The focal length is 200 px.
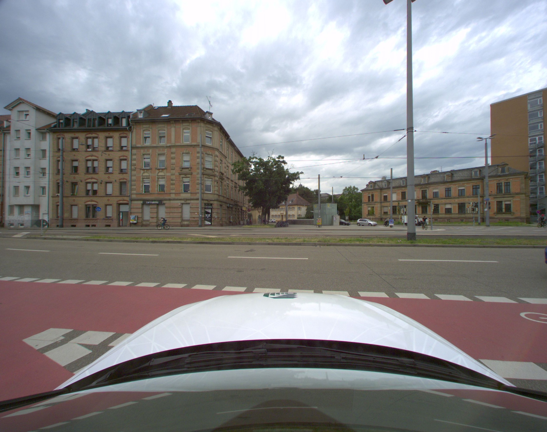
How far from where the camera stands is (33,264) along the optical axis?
702cm

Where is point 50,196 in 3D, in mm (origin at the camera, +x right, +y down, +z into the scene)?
(-33811, -2758, 30499)

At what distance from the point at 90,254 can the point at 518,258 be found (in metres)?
16.3

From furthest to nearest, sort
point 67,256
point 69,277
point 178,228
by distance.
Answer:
point 178,228 → point 67,256 → point 69,277

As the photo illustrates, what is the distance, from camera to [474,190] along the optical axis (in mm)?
54234

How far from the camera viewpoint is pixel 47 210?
3045 cm

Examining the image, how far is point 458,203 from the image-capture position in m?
51.9

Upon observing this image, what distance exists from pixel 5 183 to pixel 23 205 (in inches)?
182

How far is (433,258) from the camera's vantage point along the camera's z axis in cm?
692

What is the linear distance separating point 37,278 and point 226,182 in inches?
1247

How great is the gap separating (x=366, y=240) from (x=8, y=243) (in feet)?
68.5

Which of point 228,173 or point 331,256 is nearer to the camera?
point 331,256

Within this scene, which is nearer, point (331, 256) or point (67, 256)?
point (331, 256)

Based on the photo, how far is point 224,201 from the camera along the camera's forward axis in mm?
33674

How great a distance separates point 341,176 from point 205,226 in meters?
19.6

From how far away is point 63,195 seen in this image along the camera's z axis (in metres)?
30.3

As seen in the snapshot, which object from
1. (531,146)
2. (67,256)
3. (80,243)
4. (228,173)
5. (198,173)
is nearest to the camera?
(67,256)

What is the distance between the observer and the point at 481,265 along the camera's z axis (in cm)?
600

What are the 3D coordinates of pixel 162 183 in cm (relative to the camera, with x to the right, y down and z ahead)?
(-1671, -451, 2967)

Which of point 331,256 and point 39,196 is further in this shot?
point 39,196

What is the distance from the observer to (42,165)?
30.6 metres

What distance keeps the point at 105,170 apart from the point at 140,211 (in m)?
8.08

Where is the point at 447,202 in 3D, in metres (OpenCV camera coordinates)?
(44.59, -3.13, 53.59)
